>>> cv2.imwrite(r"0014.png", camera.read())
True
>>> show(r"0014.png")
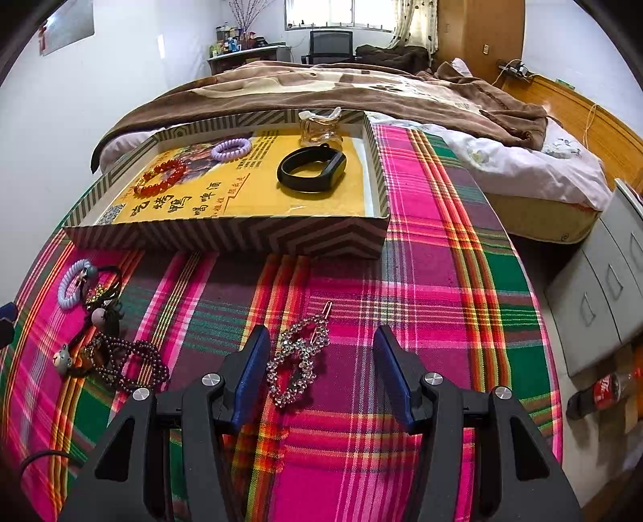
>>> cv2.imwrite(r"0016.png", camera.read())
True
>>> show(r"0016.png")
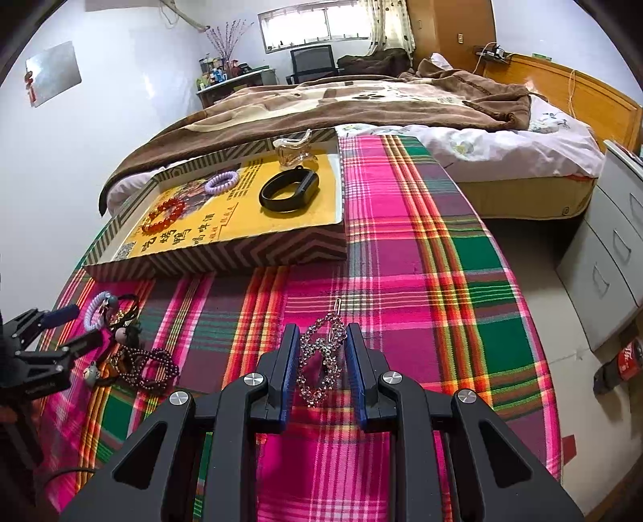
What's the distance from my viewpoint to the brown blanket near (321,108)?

Somewhere near 714 mm.

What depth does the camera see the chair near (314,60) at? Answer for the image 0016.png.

Roughly 1859 mm.

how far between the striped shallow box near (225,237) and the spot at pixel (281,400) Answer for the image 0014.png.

That's roughly 104 mm.

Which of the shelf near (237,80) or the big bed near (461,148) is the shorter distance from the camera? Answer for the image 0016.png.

Going with the big bed.

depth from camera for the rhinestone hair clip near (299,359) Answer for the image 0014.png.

Around 116 mm.

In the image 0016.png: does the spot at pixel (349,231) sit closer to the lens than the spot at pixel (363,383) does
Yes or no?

no

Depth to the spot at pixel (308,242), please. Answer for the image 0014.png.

Maybe 150 mm.

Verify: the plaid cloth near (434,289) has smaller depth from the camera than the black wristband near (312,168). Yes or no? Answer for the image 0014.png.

yes

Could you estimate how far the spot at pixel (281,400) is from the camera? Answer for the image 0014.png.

It's roughly 105 mm from the lens.

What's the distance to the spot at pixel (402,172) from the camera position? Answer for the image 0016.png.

263 mm, roughly.

